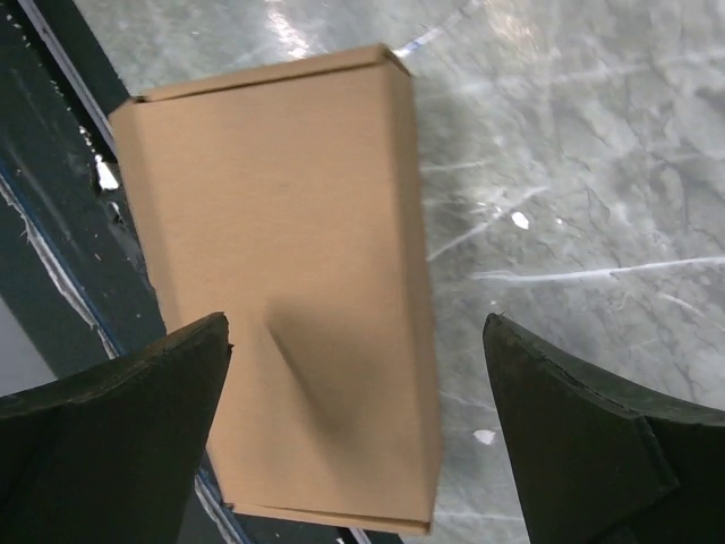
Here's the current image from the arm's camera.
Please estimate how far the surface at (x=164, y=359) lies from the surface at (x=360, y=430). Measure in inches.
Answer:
4 in.
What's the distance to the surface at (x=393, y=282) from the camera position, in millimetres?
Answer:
153 mm.
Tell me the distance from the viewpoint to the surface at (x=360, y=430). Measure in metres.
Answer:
0.17 m.
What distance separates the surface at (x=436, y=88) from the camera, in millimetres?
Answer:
184 mm.
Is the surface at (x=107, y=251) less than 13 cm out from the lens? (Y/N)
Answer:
N.
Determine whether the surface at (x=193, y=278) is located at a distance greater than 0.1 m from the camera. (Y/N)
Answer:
Y.
